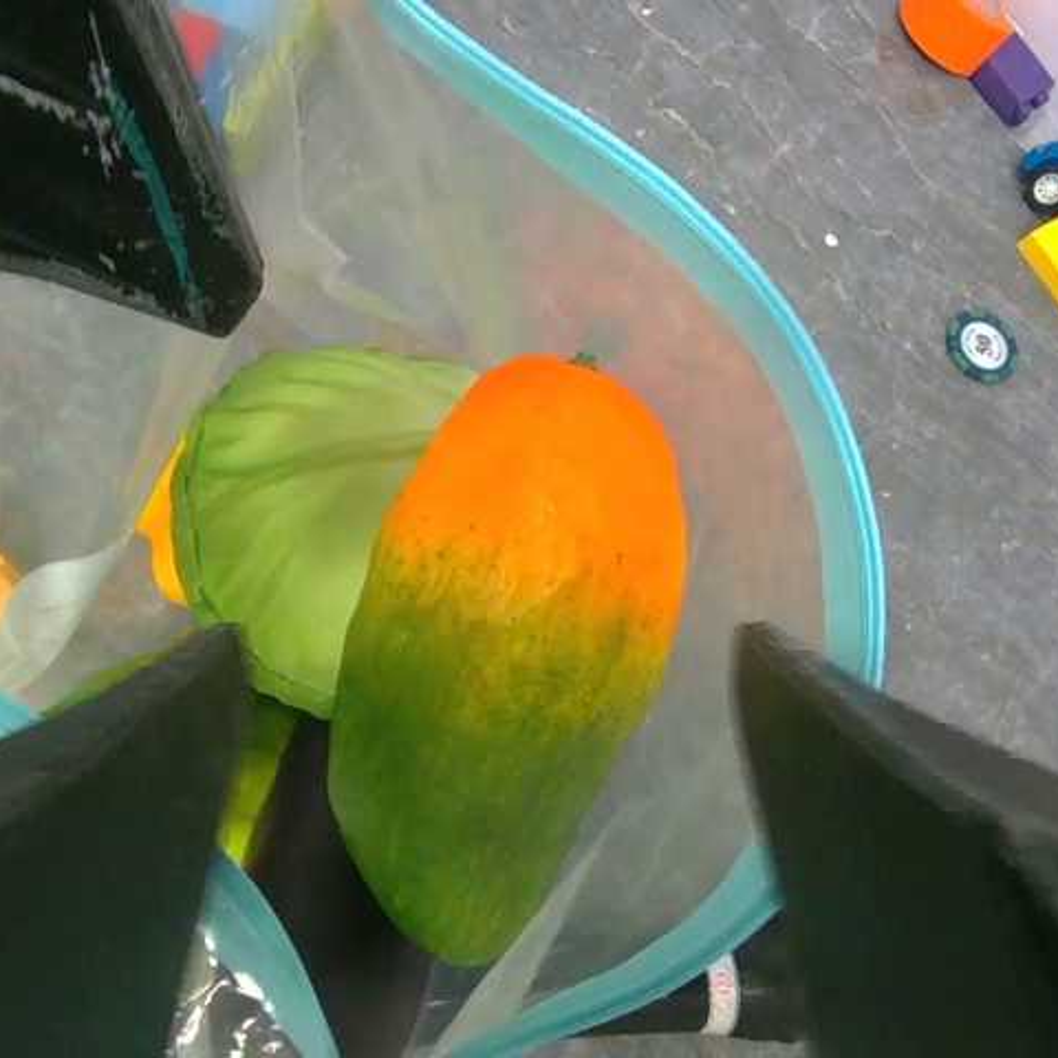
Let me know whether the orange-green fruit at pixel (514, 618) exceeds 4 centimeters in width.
yes
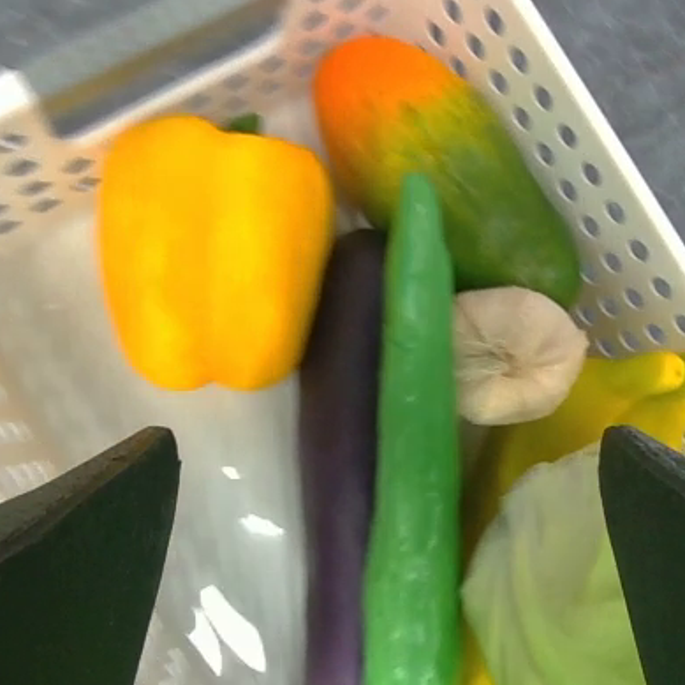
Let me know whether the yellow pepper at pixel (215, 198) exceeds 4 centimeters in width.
yes
